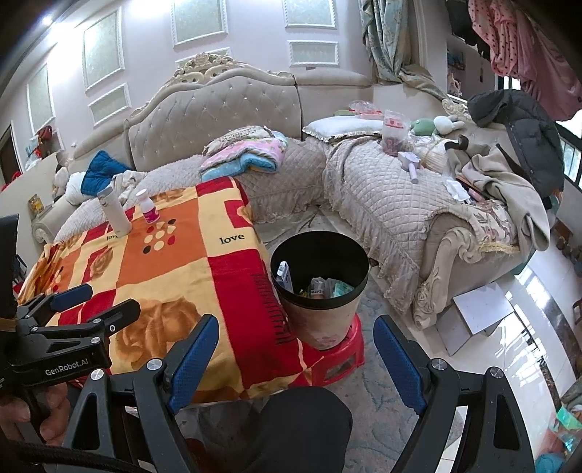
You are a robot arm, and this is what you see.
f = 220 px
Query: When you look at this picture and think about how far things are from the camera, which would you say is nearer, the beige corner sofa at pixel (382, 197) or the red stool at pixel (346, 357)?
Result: The red stool.
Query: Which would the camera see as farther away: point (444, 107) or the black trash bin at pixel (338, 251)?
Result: Point (444, 107).
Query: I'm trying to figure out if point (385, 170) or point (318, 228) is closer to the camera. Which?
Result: Point (385, 170).
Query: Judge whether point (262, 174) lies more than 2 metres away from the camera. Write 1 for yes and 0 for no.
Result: 0
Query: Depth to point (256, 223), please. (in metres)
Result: 1.400 metres.
